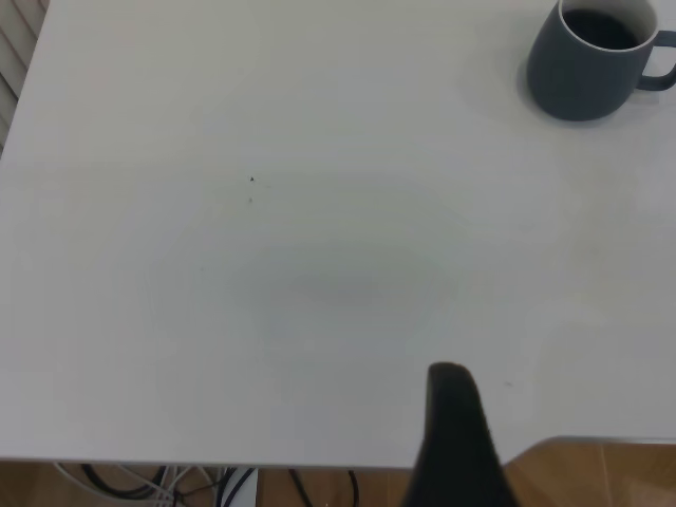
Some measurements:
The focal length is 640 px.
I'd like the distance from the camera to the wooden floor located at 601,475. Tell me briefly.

The range from the camera to the wooden floor located at 601,475 is 108.0 cm.

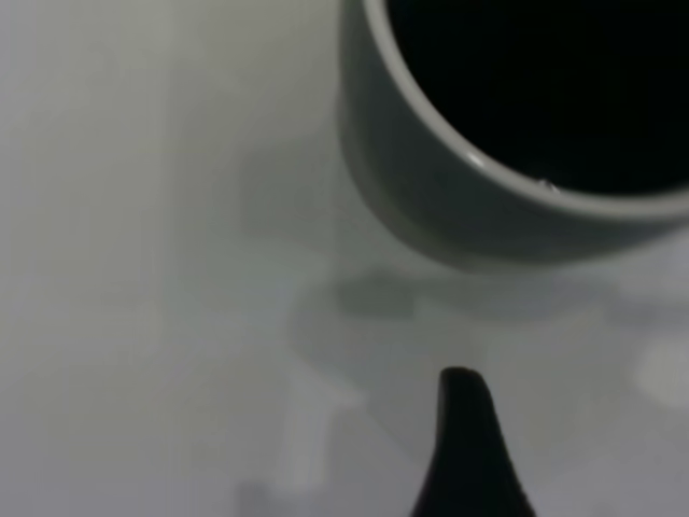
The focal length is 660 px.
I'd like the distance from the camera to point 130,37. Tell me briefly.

The range from the camera to point 130,37 is 20.3 cm.

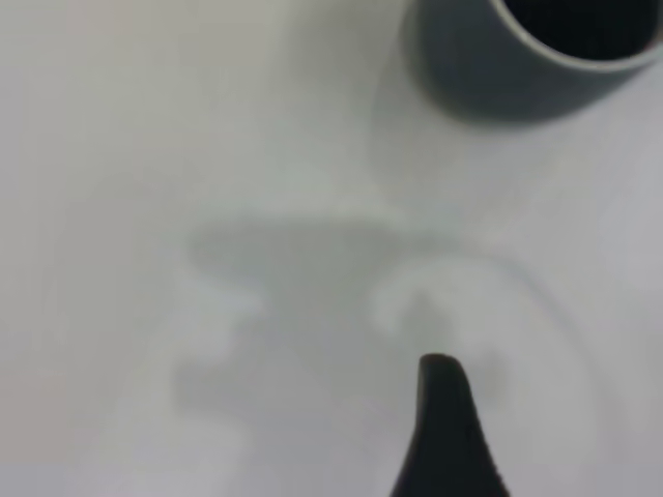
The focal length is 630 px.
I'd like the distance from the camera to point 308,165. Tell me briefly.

The range from the camera to point 308,165 is 30.4 cm.

